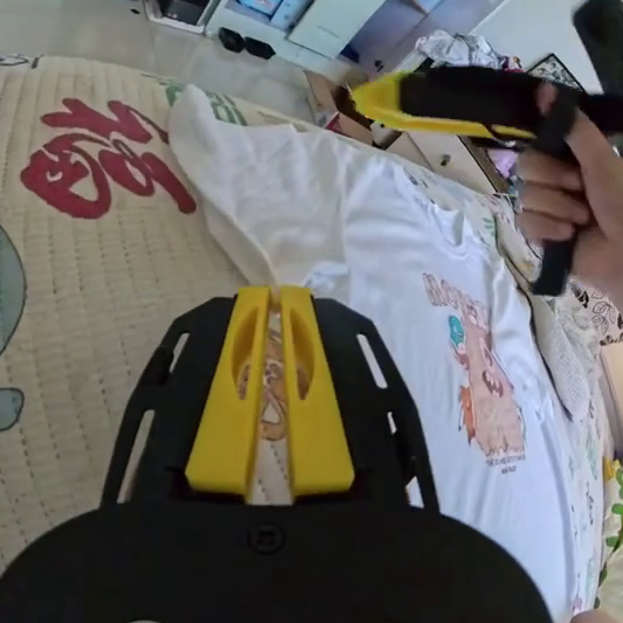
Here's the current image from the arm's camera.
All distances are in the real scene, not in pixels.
range the spot at pixel column 54, row 449 to the spot at pixel column 202, row 67 - 1710 mm
depth reading for the spot at pixel column 174, row 465 - 63 mm
the spot at pixel column 57, row 440 to the spot at pixel column 174, row 465 dist - 107 mm
lens-to-spot at pixel column 30, row 246 distance - 136 mm
d(the spot at pixel column 302, row 26, the spot at pixel column 30, row 246) - 2223 mm
